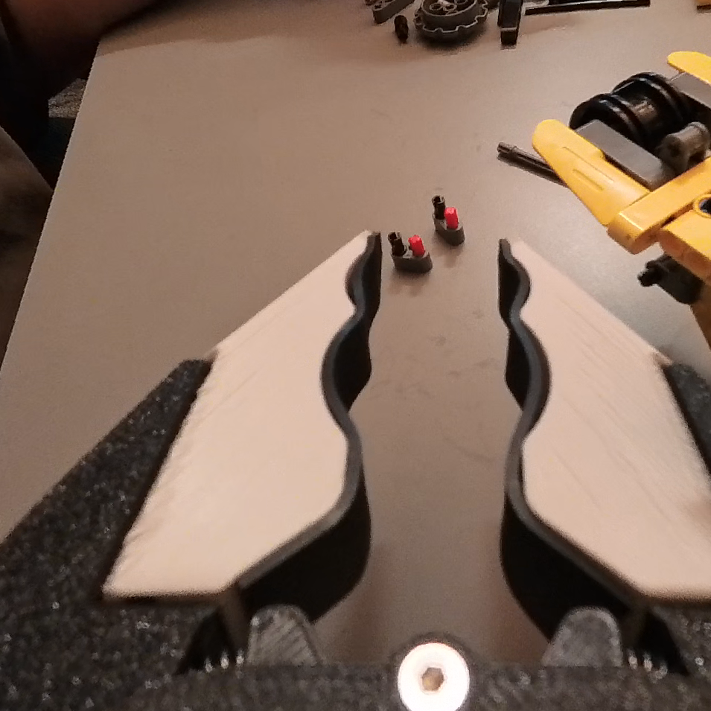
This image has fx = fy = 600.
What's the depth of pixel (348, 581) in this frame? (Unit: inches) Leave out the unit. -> 3.1
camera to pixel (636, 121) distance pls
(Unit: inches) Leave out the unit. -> 5.6
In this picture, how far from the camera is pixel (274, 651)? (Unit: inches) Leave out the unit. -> 2.4
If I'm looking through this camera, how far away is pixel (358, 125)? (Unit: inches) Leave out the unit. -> 11.3
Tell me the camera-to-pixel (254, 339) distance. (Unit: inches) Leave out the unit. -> 4.1
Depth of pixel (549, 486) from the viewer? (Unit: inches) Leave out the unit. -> 2.9
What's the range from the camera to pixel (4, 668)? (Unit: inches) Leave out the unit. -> 2.6
